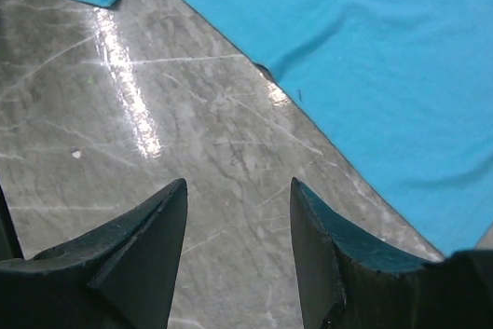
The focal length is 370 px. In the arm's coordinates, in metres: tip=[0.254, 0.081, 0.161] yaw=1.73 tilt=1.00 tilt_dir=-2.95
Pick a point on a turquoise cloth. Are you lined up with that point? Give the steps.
Turquoise cloth: at (398, 29)
Spot straight below the gripper: (254, 191)
Error right in the picture ≈ 0.122 m
Error up in the picture ≈ 0.135 m
Picture right, in the arm's axes = (cos(yaw), sin(yaw)) = (cos(1.73), sin(1.73)) = (-0.159, 0.987)
Picture up, in the arm's axes = (-sin(yaw), cos(yaw)) = (-0.987, -0.159)
Move = error right · picture right + error up · picture up = 0.122 · (-0.159, 0.987) + 0.135 · (-0.987, -0.159) = (-0.153, 0.099) m
New position = tip + move = (0.254, 0.081) + (-0.153, 0.099) = (0.101, 0.180) m
Distance to move = √((-0.153)² + 0.099²) = 0.182 m
Lined up (within 0.02 m)? 0.182 ≥ 0.02, so no
